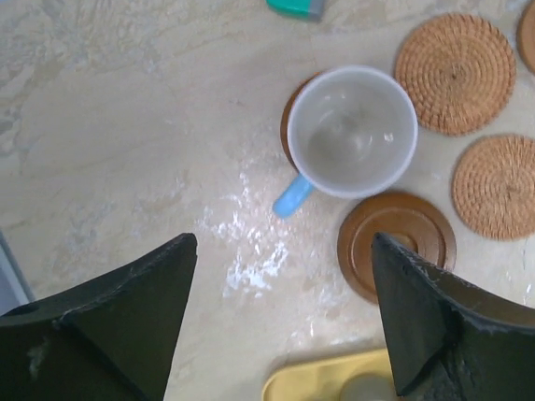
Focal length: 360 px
Please estimate how far the cup at x=351, y=132 lies ahead of the gripper tips along its pointing axis. [centimetres] Answer in a sentence. To be level with the cup at x=351, y=132, the gripper must still advance 17.9 cm.
From the fingertips, how far forward (along the gripper axis) is the grooved coaster at x=455, y=71? [centimetres] Answer in a sentence. The grooved coaster at x=455, y=71 lies ahead of the gripper tips, along the gripper axis, by 21.0 cm.
How far should the hand move laterally to line up with the cup at x=351, y=132? [centimetres] Answer in a sentence. I need to move sideways to line up with the cup at x=351, y=132, and the move is 5.4 cm right.
How far does the yellow rectangular tray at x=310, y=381 sit to either side of the jaws? [centimetres] Answer in a sentence. The left-right offset of the yellow rectangular tray with respect to the end effector is 1.5 cm right.
gripper pushed 2.9 cm where it points... still short of the yellow rectangular tray? Reply YES or NO. NO
